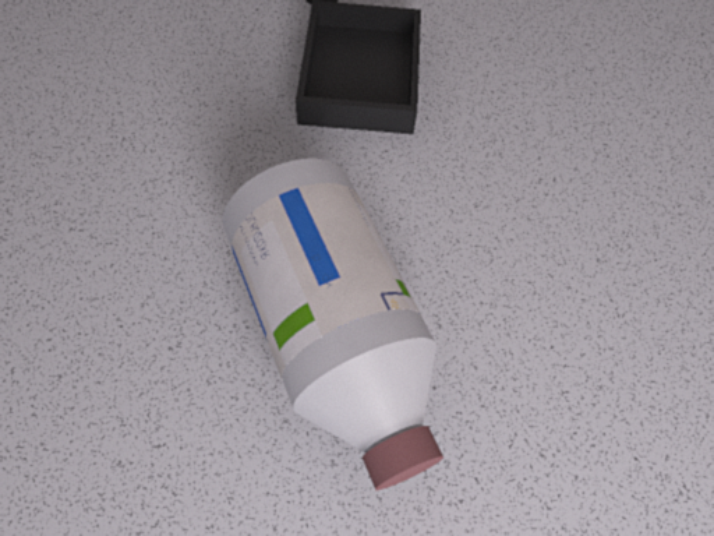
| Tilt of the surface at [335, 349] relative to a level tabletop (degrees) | 21 deg |
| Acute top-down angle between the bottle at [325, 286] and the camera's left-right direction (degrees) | 67 deg |
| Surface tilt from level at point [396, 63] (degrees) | 0 deg |
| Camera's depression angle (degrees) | 61 deg |
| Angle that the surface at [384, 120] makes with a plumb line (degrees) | 0 deg |
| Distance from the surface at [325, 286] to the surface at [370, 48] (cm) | 22 cm |
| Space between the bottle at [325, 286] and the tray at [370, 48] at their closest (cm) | 7 cm |
